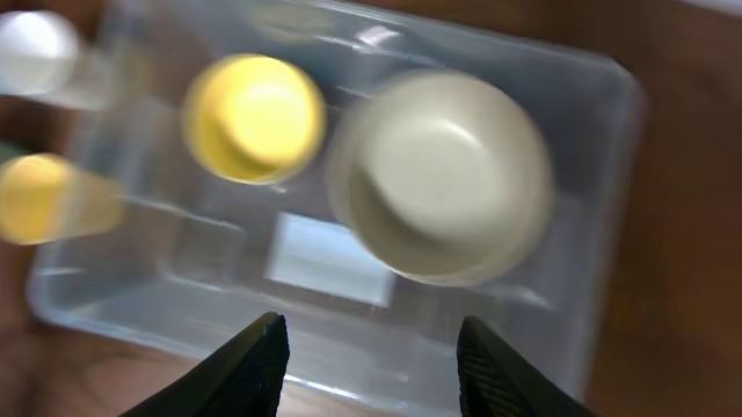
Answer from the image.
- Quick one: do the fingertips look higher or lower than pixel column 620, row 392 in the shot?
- higher
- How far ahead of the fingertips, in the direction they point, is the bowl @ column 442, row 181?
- 271 millimeters
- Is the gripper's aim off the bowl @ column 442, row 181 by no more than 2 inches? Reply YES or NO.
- NO
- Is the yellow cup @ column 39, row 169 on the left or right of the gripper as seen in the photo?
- left
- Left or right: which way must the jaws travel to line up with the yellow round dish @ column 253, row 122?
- left
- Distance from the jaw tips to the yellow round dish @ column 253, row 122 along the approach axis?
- 307 millimeters
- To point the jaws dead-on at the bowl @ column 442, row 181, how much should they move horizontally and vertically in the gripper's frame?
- right: 70 millimeters, then down: 57 millimeters
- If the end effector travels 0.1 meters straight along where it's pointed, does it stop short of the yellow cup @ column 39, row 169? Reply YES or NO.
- YES
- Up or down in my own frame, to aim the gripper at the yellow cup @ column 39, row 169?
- down
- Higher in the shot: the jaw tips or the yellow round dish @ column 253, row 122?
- the yellow round dish @ column 253, row 122
